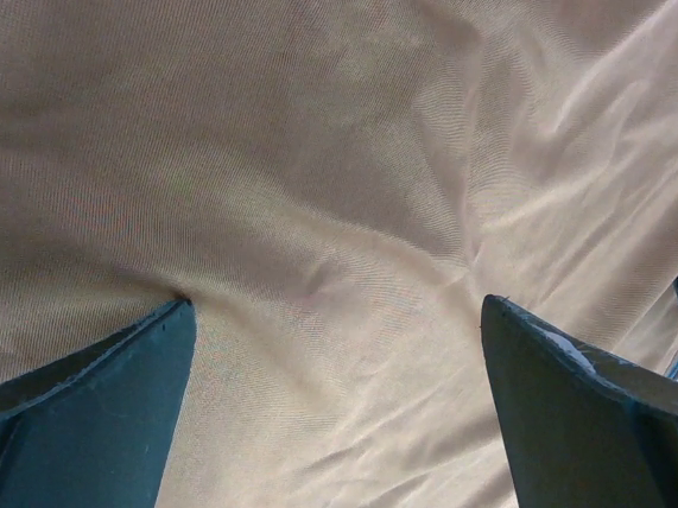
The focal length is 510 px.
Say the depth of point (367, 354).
About 20 cm.

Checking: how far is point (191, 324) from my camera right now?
About 15 cm.

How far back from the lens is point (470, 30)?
About 15 cm.

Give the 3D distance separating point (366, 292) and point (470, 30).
About 9 cm.

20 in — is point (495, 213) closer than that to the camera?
Yes.

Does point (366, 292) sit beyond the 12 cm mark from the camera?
Yes.

